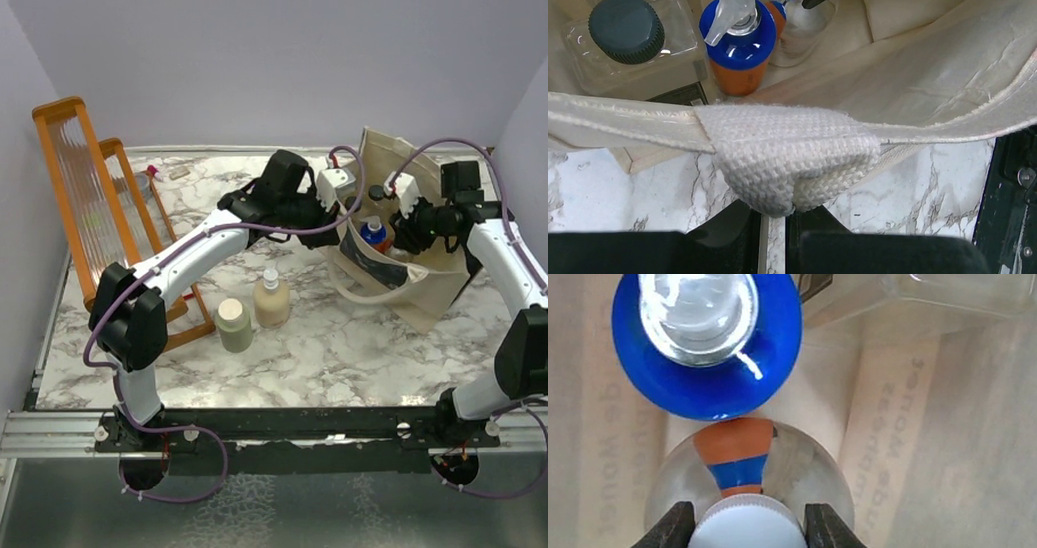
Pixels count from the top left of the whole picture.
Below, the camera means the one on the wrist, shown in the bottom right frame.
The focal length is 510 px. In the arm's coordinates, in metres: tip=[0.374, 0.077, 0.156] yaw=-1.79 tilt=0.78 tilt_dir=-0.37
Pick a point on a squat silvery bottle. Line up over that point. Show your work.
Squat silvery bottle: at (745, 475)
Going straight down, the gripper lands at: (752, 510)
Error right in the picture ≈ 0.000 m
Error up in the picture ≈ 0.008 m
Picture right, in the arm's axes = (cos(yaw), sin(yaw)) = (cos(-1.79), sin(-1.79)) = (-0.217, -0.976)
Picture up, in the arm's axes = (-sin(yaw), cos(yaw)) = (0.976, -0.217)
Move = error right · picture right + error up · picture up = 0.000 · (-0.217, -0.976) + 0.008 · (0.976, -0.217) = (0.008, -0.002) m
Goal = tip + move = (0.374, 0.077) + (0.008, -0.002) = (0.382, 0.075) m
Distance to move = √(0.008² + (-0.002)²) = 0.008 m
Lined up already (within 0.02 m)? 0.008 < 0.02, so yes
